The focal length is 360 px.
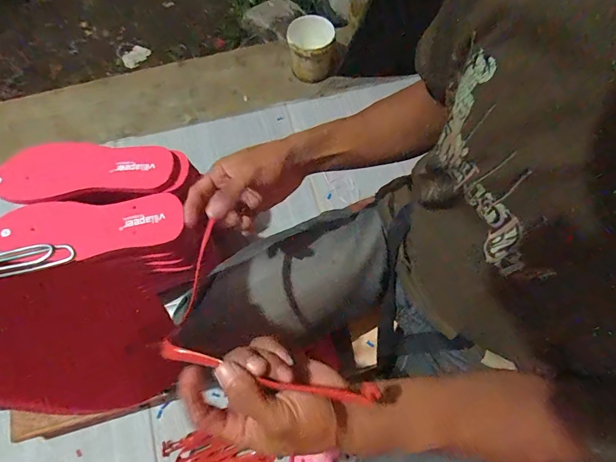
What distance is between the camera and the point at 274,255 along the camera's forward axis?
1.515 ft

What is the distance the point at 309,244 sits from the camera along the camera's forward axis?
466mm

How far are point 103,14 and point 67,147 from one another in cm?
113.3

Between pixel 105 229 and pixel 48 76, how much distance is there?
4.176 ft

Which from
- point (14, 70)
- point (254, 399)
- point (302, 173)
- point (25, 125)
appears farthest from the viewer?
point (14, 70)

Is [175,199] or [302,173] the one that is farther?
[175,199]

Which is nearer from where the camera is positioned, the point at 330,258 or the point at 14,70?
the point at 330,258

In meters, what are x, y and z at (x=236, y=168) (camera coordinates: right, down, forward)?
(-0.068, -0.060, 0.349)

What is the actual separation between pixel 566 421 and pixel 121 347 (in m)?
0.341

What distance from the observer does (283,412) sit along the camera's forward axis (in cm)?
23.9

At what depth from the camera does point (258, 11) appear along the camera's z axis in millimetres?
1320

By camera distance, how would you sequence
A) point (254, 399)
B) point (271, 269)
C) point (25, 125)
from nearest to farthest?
point (254, 399)
point (271, 269)
point (25, 125)

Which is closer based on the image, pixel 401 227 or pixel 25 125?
pixel 401 227

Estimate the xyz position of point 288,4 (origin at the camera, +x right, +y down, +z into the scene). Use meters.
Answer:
(-0.072, -0.858, 1.370)

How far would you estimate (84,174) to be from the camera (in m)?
0.523

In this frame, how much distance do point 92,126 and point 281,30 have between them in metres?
0.697

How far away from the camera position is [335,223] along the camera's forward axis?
50.9cm

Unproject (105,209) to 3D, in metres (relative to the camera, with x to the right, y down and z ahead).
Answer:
(-0.281, -0.030, 0.508)

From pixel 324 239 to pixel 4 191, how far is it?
1.486 ft

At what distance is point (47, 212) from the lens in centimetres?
50.5

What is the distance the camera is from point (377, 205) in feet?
1.657

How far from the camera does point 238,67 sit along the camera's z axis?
1.074 meters

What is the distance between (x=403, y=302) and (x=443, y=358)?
0.268 ft
